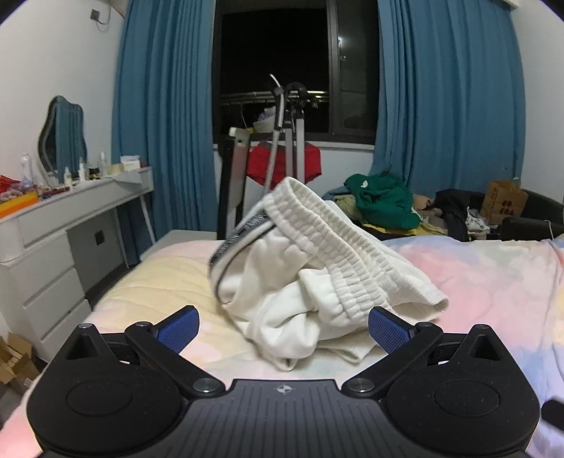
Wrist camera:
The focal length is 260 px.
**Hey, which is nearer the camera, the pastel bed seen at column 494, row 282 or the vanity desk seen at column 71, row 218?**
The pastel bed.

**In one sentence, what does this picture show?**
A black two-fingered gripper reaches over a pastel bed with a crumpled white garment on it, in a bedroom with a white dressing table and blue curtains.

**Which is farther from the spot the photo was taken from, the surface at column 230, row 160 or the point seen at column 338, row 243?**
The surface at column 230, row 160.

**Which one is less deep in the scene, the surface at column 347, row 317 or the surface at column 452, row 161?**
The surface at column 347, row 317.

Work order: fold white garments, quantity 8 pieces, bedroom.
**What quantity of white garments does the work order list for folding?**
The work order lists 8 pieces.

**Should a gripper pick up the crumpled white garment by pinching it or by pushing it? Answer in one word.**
Pinching

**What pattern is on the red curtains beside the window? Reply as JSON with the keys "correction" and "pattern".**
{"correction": "The curtains are blue, not red.", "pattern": "plain"}

